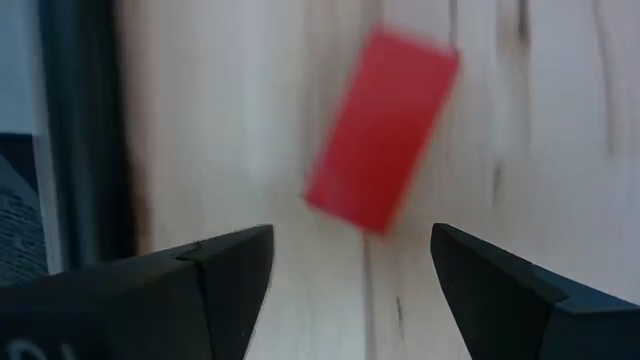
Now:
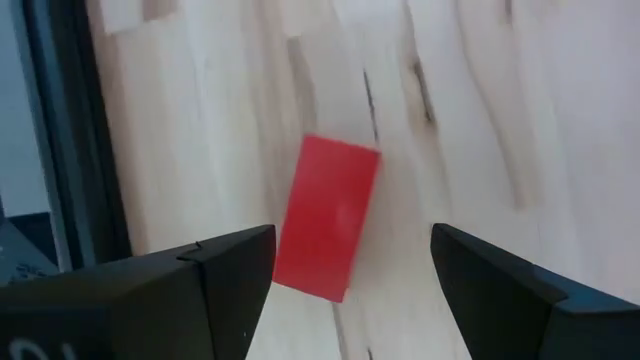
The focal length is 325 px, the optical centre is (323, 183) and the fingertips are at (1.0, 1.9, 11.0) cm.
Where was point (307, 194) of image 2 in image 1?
[361, 113]
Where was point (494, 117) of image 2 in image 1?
[605, 40]
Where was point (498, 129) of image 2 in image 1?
[606, 55]
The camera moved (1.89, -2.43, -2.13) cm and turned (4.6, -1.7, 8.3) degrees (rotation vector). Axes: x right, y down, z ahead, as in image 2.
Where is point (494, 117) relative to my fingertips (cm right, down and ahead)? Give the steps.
Match in image 1: (605, 40)
Lens distortion: small
Corrected for the turn = (605, 40) rotated by (-4.6, 1.7, -8.3) degrees = (590, 28)
Disparity in x = 590 - 494 = 96 px
Pixels from centre = 590 - 323 = 267 px
Depth = (focal length * move right - pixels from centre * move ahead) / disparity = (325 * 1.89 - 267 * (-2.13)) / 96 = (614.25 - (-568.71)) / 96 = 1182.96 / 96 = 12.3 cm
Right of the camera = (x - centre x) * depth / focal length = (494 - 323) * 12.3 / 325 = 6.5 cm
Down from the camera = (y - centre y) * depth / focal length = (117 - 183) * 12.3 / 325 = -2.5 cm
Offset = (right, down, depth) - fingertips = (6.5, -2.5, 12.3) - (1.0, 1.9, 11.0) = (5.5, -4.4, 1.3) cm
Between the fingers? no
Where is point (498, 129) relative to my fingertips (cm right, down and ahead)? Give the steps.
Match in image 1: (606, 55)
Lens distortion: small
Corrected for the turn = (606, 55) rotated by (-4.6, 1.7, -8.3) degrees = (594, 42)
Disparity in x = 594 - 498 = 96 px
Pixels from centre = 594 - 323 = 271 px
Depth = (focal length * move right - pixels from centre * move ahead) / disparity = (325 * 1.89 - 271 * (-2.13)) / 96 = (614.25 - (-577.23)) / 96 = 1191.48 / 96 = 12.4 cm
Right of the camera = (x - centre x) * depth / focal length = (498 - 323) * 12.4 / 325 = 6.7 cm
Down from the camera = (y - centre y) * depth / focal length = (129 - 183) * 12.4 / 325 = -2.1 cm
Offset = (right, down, depth) - fingertips = (6.7, -2.1, 12.4) - (1.0, 1.9, 11.0) = (5.7, -4.0, 1.4) cm
Between the fingers? no
